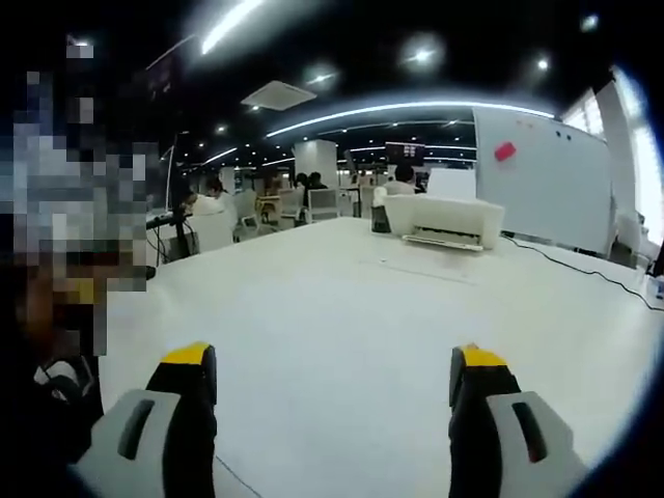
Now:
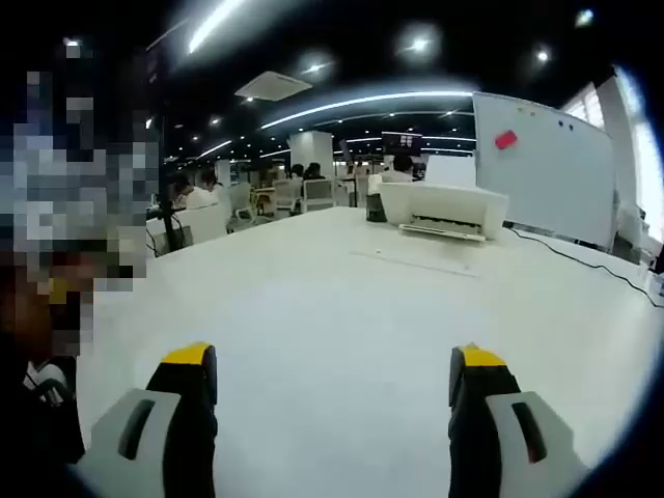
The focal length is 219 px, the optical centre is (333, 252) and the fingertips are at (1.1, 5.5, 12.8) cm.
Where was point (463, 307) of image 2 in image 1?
[460, 310]
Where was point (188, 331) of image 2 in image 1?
[195, 332]
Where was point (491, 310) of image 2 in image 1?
[485, 313]
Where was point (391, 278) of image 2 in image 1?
[396, 285]
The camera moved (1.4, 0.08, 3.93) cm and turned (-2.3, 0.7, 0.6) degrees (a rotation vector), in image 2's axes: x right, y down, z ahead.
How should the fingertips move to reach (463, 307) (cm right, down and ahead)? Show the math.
Same point in image 1: (460, 310)
Lens distortion: too large to triangulate
Depth ≈ 25.9 cm
Right of the camera ≈ 18.1 cm
Down from the camera ≈ 7.7 cm
From the fingertips = (right, down, depth) - fingertips = (18.1, 7.7, 25.9) - (1.1, 5.5, 12.8) = (17.0, 2.2, 13.1) cm
Between the fingers? no
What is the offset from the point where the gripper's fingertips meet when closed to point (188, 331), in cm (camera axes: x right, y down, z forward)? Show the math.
Same point in image 1: (195, 332)
Lens distortion: too large to triangulate
Depth ≈ 22.2 cm
Right of the camera ≈ -18.6 cm
Down from the camera ≈ 10.2 cm
From the fingertips = (right, down, depth) - fingertips = (-18.6, 10.2, 22.2) - (1.1, 5.5, 12.8) = (-19.7, 4.7, 9.4) cm
Between the fingers? no
